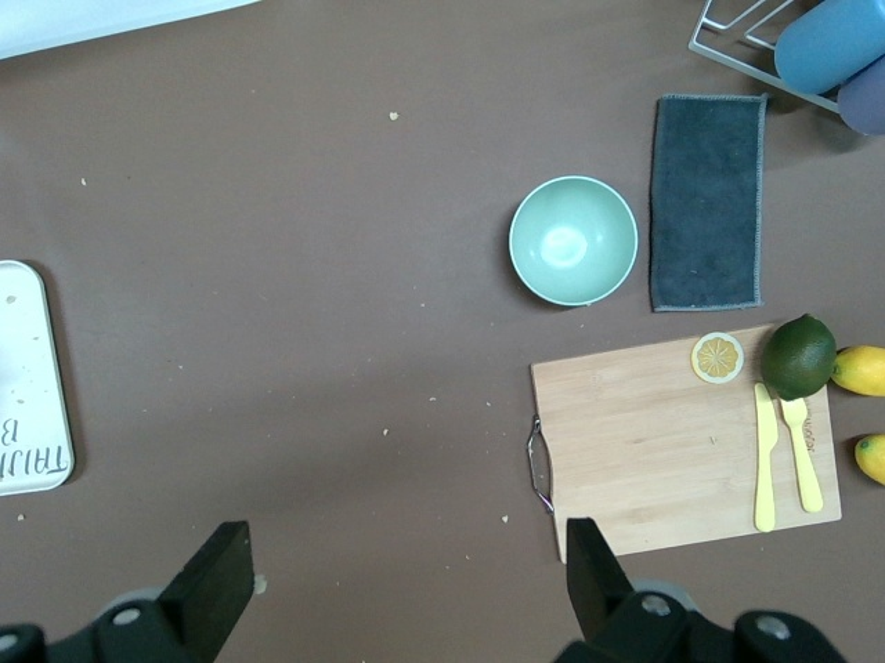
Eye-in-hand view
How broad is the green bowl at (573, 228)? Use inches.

~5.3 inches

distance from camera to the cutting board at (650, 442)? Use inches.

~23.8 inches

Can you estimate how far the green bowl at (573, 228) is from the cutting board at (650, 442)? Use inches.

~10.1 inches

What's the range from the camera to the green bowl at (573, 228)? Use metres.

~0.588 metres

